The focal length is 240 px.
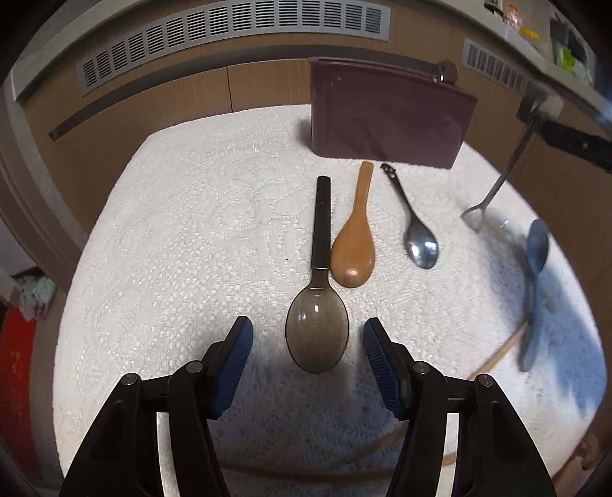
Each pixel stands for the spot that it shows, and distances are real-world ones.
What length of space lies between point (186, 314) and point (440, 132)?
0.290 meters

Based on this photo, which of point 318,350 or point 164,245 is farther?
point 164,245

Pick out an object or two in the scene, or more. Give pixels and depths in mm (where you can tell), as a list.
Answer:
- metal spoon (419,245): 158 mm
- thin wooden hoop (497,352)
- white lace-covered table (191,229)
- blue spoon (536,260)
- purple two-part caddy (386,115): 192 mm
- wooden spoon (354,245): 153 mm

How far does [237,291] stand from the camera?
0.140 meters

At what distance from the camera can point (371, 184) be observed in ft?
0.685

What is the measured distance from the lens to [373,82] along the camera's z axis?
6.46 inches

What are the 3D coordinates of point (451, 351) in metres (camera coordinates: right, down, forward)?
(0.088, 0.057, 0.115)

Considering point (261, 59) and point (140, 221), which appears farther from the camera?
point (261, 59)

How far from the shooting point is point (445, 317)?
0.129 metres

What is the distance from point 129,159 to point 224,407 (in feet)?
1.716

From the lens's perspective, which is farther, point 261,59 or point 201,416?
point 261,59

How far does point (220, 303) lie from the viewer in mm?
134

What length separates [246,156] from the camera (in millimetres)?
237

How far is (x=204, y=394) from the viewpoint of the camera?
6.3 centimetres

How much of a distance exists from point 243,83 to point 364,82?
10.56 inches

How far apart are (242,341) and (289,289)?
50 millimetres

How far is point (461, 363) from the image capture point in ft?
0.360

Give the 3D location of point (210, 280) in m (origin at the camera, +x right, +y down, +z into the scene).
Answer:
(-0.063, 0.014, 0.144)
